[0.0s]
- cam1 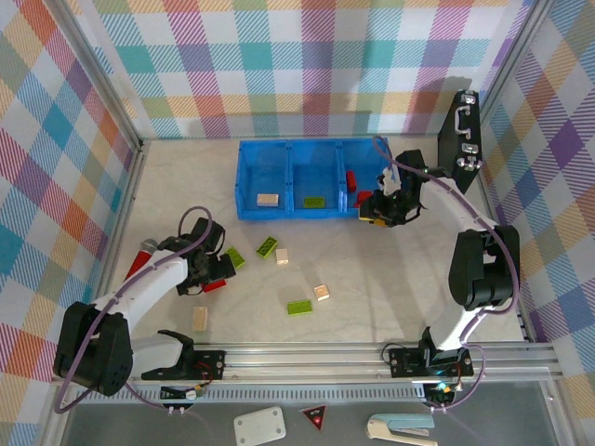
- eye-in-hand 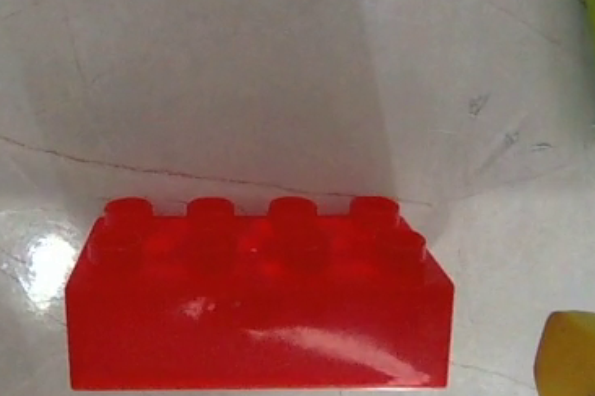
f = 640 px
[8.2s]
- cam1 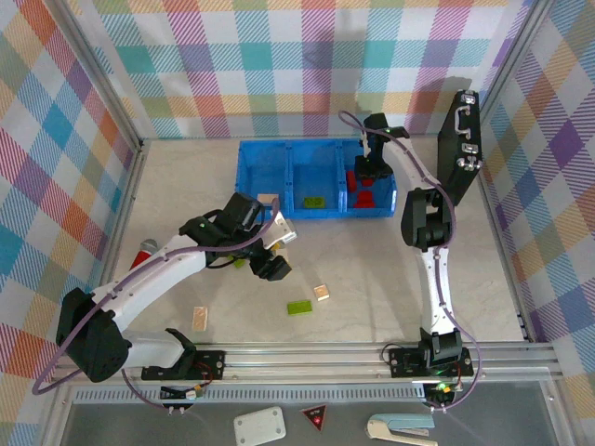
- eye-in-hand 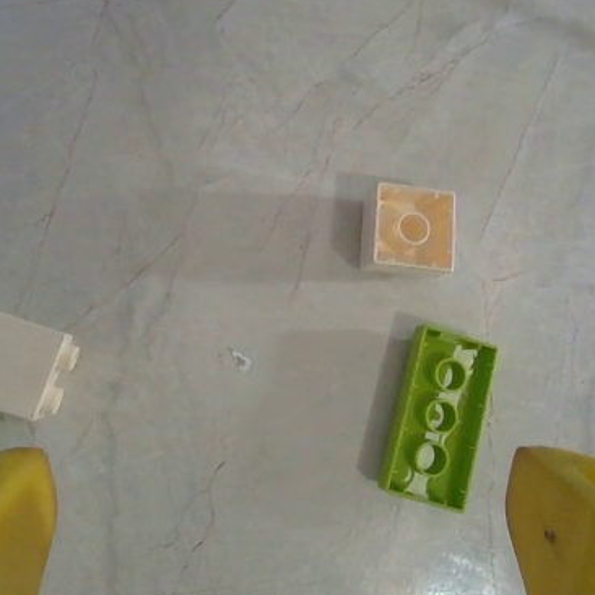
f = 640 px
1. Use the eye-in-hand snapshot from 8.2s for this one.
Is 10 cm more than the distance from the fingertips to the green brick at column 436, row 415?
Nope
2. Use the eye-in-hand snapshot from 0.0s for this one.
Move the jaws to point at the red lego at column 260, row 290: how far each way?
Shift 0.7 cm to the right and 0.1 cm up.
